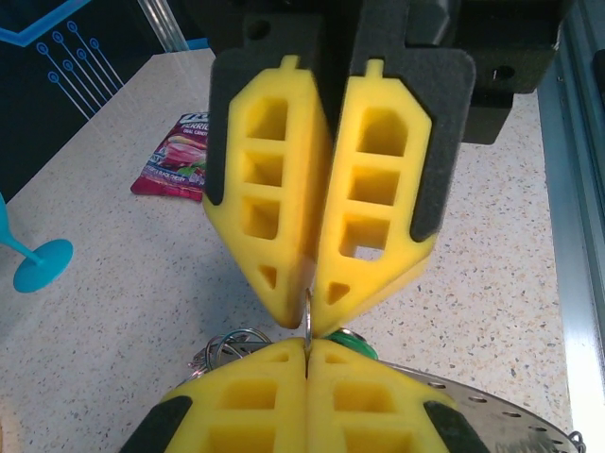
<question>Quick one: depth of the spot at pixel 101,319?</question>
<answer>Maybe 36.1 centimeters.</answer>
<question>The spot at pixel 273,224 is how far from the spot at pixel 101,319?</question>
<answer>They're about 33.7 centimeters apart.</answer>
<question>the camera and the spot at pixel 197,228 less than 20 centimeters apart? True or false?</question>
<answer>False</answer>
